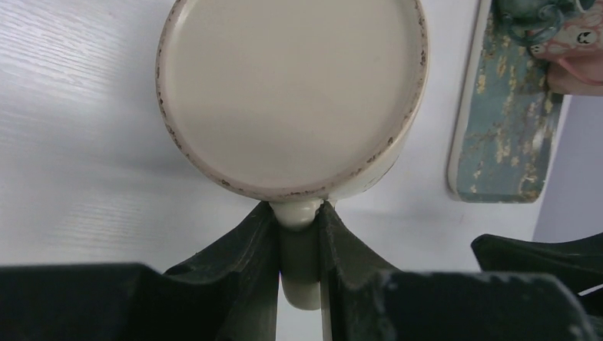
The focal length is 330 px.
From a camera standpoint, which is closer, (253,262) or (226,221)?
(253,262)

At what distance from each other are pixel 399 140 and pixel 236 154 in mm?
52

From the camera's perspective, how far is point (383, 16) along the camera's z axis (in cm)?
10.4

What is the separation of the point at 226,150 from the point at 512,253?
7.81 inches

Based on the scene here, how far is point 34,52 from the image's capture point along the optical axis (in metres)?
0.18

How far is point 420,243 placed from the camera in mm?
419

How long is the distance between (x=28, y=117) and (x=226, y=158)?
14.8cm

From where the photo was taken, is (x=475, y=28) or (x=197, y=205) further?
(x=475, y=28)

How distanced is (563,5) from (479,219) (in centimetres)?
29.5

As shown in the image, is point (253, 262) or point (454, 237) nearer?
point (253, 262)

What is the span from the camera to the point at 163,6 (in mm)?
210

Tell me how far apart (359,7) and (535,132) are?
592 mm

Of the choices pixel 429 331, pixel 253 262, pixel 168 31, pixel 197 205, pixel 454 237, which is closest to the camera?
pixel 429 331

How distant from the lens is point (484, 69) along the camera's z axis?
42.7 cm

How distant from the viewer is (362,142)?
0.340ft

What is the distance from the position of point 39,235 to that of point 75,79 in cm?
9.2

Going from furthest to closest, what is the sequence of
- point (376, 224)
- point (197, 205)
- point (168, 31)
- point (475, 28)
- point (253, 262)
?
1. point (475, 28)
2. point (376, 224)
3. point (197, 205)
4. point (168, 31)
5. point (253, 262)

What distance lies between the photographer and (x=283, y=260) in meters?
0.13

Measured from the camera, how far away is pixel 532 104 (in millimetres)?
527

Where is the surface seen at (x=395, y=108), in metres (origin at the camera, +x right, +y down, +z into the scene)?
(0.029, -0.019, 0.103)

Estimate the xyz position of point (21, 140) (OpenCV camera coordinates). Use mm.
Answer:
(-151, -16, 182)

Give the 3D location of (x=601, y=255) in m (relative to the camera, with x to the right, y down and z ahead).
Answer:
(0.199, 0.056, 0.214)

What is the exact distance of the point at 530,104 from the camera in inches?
20.55
